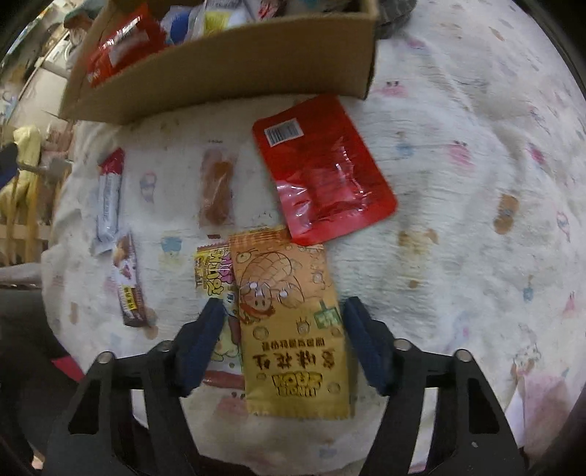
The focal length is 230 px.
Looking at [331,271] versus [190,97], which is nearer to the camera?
[331,271]

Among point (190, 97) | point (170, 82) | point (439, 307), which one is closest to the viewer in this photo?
point (439, 307)

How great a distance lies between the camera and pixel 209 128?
134mm

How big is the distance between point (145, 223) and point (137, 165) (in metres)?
0.06

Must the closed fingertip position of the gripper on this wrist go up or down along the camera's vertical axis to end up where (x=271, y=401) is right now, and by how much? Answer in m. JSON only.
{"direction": "down", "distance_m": 0.044}

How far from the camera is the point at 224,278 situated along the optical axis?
117 millimetres

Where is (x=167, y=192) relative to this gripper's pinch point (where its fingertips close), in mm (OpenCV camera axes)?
(-81, -72, 9)

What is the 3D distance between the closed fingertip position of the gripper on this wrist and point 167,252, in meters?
0.08

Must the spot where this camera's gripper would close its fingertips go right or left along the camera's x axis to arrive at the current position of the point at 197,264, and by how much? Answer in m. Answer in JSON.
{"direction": "left", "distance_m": 0.051}

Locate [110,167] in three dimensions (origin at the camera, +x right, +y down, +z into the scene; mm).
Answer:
(-161, -71, 156)

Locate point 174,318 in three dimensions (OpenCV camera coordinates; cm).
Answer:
(-6.9, 4.7, 12.5)

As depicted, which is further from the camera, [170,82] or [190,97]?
[190,97]

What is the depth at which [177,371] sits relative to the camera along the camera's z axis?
6.4 centimetres

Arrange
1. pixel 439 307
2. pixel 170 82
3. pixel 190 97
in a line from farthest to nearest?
pixel 190 97 → pixel 170 82 → pixel 439 307

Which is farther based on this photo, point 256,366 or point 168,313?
point 168,313

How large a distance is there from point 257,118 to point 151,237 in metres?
0.11

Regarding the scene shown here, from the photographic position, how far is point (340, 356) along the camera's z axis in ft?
0.30

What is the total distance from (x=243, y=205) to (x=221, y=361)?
0.09 m

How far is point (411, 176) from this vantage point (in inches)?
3.79

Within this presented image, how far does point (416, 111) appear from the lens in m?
0.10

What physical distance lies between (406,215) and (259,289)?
0.08 metres

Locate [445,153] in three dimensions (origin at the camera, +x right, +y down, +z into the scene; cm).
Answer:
(8.6, -4.8, 9.0)

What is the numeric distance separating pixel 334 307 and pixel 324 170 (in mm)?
66

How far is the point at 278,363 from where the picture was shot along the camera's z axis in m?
0.10

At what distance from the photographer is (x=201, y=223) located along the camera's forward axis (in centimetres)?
12.9

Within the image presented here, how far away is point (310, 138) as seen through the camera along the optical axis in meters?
0.11

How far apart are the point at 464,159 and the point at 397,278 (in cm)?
7.6
